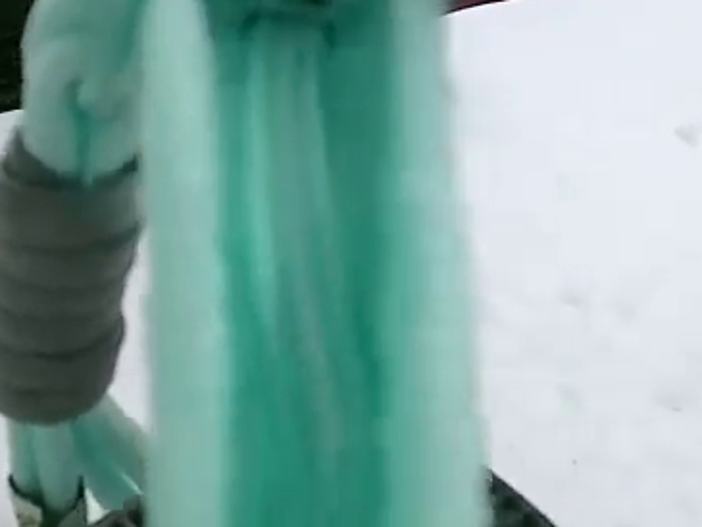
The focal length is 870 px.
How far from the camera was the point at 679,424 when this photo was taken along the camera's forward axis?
30.5cm

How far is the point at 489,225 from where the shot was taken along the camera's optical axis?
0.389 meters

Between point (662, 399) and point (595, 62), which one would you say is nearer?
point (662, 399)

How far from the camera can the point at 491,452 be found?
29.2 centimetres

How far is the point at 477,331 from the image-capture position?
13.31 inches

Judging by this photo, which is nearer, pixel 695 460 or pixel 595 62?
pixel 695 460

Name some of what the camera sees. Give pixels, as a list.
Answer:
- pouch (304,364)
- grey ribbed band (58,302)

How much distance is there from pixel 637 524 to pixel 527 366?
2.75 inches

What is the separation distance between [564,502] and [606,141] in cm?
21.6

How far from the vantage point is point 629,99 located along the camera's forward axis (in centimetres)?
47.0

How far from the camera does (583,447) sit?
0.296m

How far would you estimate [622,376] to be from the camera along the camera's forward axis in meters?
0.322

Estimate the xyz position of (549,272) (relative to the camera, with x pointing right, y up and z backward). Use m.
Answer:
(0.079, -0.004, -0.366)

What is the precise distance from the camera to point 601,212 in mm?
397

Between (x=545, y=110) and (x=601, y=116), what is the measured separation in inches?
1.05

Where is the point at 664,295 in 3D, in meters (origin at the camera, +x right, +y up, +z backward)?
(0.120, -0.013, -0.355)

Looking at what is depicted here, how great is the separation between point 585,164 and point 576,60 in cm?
10.2
